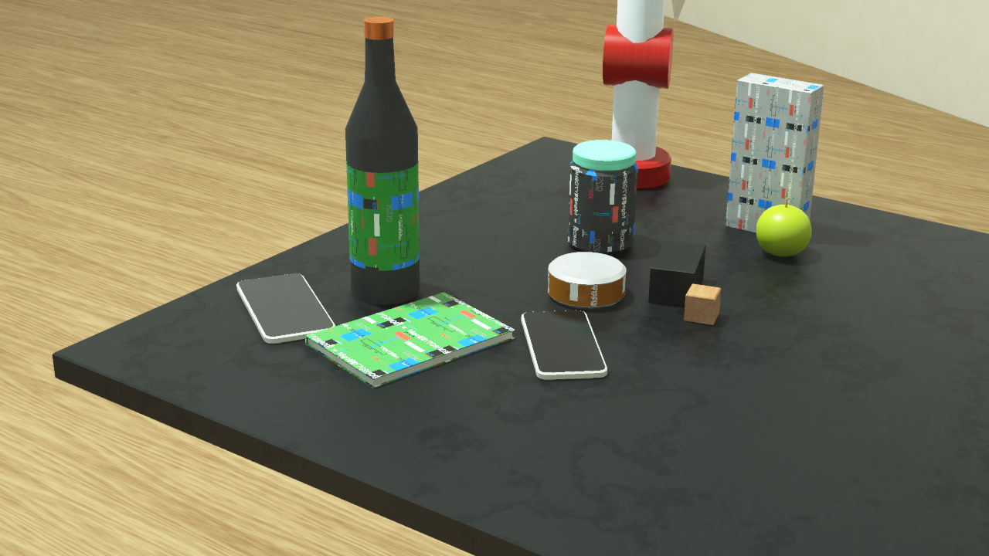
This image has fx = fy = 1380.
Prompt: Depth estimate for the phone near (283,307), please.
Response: Maybe 1.46 meters.

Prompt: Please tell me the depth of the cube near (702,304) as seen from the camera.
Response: Depth: 1.44 meters.

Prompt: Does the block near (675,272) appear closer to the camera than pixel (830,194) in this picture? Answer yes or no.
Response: Yes.

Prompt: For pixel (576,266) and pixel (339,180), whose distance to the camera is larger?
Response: My answer is pixel (339,180).

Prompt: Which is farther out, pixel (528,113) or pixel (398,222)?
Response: Pixel (528,113) is more distant.

